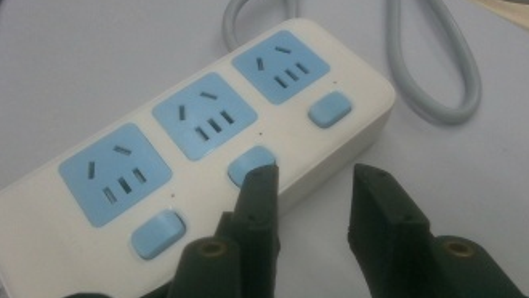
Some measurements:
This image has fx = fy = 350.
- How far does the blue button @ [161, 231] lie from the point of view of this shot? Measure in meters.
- approximately 0.124 m
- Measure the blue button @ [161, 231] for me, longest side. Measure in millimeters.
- approximately 18 mm
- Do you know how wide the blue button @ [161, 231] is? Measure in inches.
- approximately 0.5 in
